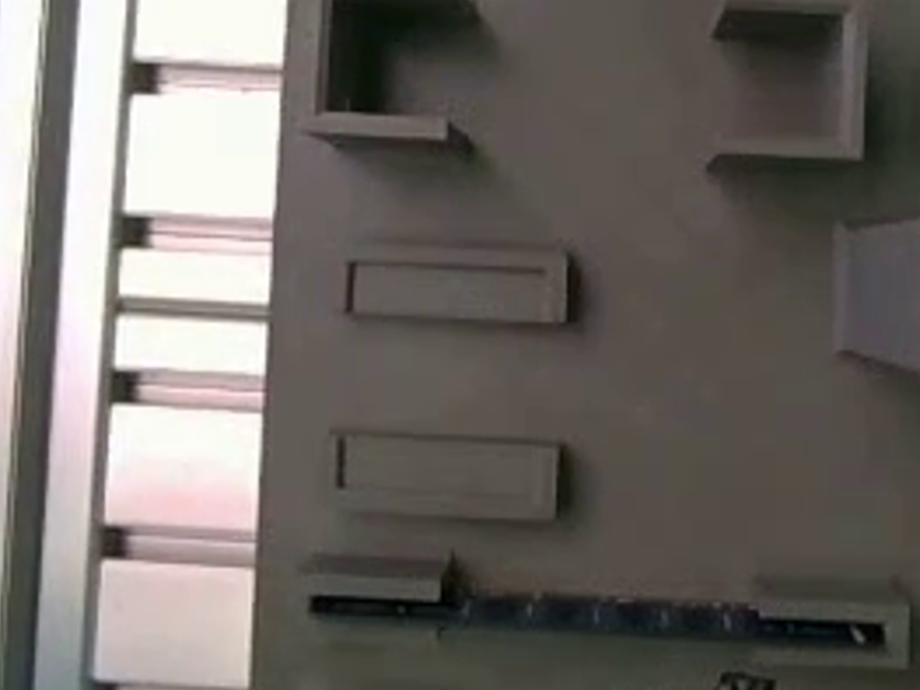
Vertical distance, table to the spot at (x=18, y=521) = 0 millimeters.
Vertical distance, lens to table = 356 millimeters.
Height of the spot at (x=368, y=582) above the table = 31 millimeters.
